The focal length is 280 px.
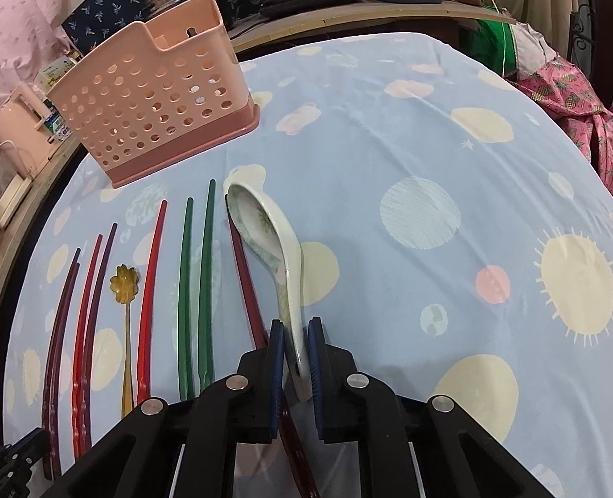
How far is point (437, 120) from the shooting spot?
18.3 cm

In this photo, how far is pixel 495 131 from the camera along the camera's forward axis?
0.538 ft

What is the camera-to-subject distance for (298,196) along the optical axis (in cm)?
17.0

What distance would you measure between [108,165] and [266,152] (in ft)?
0.614

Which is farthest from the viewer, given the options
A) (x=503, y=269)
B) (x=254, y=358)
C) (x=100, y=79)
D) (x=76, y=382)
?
(x=100, y=79)

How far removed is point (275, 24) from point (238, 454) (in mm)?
755

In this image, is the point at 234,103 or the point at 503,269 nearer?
the point at 503,269

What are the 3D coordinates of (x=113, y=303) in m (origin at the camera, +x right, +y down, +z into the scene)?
(-0.143, 0.039, 0.166)

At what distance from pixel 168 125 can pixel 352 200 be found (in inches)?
7.24

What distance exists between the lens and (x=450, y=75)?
226 mm

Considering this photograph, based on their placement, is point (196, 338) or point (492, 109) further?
point (492, 109)

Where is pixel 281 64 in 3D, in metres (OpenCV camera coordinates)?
(-0.034, -0.267, 0.334)

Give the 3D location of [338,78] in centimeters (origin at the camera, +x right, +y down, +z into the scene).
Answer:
(3.7, -18.7, 26.1)

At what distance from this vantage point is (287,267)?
13.0 cm

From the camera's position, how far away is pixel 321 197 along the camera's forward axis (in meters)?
0.165

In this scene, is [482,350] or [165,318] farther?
[165,318]

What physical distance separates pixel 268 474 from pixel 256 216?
13.5cm

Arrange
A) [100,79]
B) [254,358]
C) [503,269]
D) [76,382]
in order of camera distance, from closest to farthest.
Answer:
[254,358] < [503,269] < [76,382] < [100,79]

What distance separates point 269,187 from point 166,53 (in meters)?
0.146

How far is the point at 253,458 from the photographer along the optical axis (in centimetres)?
9.5

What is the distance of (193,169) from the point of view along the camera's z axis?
223 millimetres

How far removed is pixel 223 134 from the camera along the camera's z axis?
0.236m

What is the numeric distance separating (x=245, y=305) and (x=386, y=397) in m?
0.091
